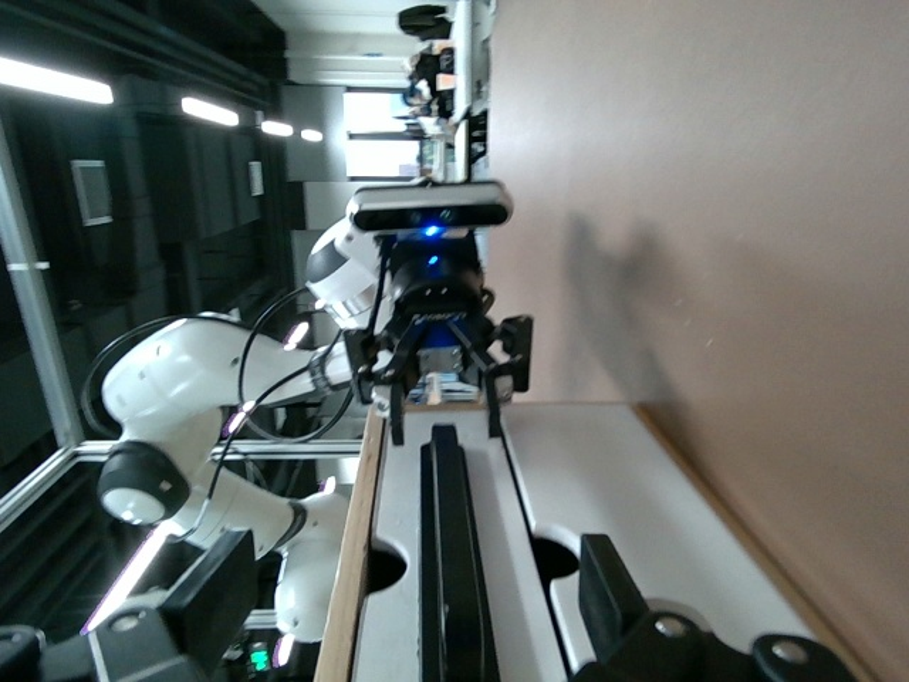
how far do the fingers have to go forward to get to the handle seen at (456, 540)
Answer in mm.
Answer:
48 mm
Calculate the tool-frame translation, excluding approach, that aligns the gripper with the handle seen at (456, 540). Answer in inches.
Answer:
0.4 in right; 0.9 in down
